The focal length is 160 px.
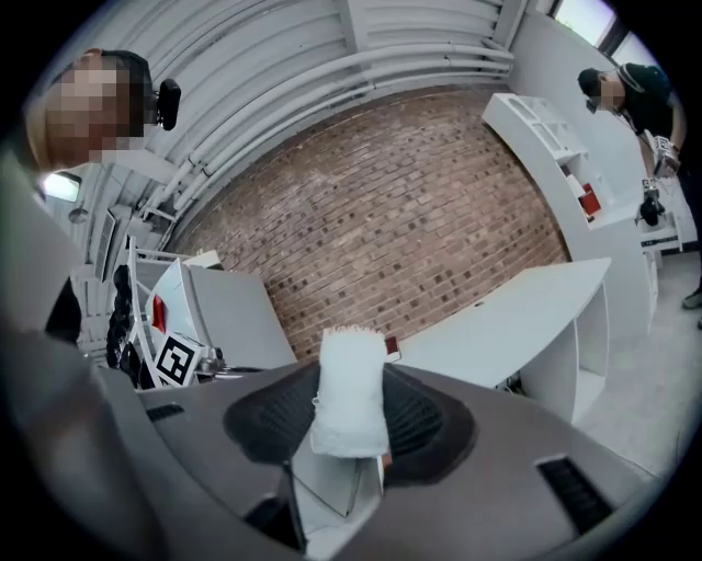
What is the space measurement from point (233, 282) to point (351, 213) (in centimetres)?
78.0

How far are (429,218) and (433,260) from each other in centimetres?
25.7

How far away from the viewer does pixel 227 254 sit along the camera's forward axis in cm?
112.6

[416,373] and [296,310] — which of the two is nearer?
[416,373]

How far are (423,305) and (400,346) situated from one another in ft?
0.888

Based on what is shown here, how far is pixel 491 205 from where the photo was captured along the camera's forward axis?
843 millimetres

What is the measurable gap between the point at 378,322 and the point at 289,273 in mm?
645

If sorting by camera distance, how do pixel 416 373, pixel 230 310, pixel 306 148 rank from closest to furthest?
1. pixel 416 373
2. pixel 230 310
3. pixel 306 148

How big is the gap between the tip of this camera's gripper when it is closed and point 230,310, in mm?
774

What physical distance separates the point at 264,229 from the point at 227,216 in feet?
1.546

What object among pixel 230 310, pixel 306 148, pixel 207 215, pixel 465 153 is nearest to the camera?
pixel 230 310

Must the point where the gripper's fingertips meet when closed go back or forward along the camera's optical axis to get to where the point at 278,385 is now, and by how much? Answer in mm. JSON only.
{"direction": "back", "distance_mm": 38}

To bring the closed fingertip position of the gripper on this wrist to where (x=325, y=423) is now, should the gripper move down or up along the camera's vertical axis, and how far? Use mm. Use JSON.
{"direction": "down", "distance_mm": 42}

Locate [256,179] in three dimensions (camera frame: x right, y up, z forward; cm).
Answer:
(-79.5, 84.7, 111.1)

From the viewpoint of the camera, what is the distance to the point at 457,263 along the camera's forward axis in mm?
874

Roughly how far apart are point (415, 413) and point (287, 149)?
1.627 metres

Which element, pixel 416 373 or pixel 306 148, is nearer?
pixel 416 373

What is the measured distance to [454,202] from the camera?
884 millimetres

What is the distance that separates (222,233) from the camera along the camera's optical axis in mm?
1147

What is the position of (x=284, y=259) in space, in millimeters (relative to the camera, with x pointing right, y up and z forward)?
(-451, 150, 1037)

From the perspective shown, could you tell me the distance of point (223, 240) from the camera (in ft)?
3.744

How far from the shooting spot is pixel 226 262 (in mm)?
1126

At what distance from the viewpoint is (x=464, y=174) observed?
0.874 meters

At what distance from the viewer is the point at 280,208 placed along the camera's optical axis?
1057 mm

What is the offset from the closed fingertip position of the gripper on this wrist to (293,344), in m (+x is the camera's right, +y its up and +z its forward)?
(-0.385, -0.362, 0.905)

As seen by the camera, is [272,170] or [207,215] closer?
[272,170]

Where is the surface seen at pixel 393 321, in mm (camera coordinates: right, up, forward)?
(233, -231, 921)
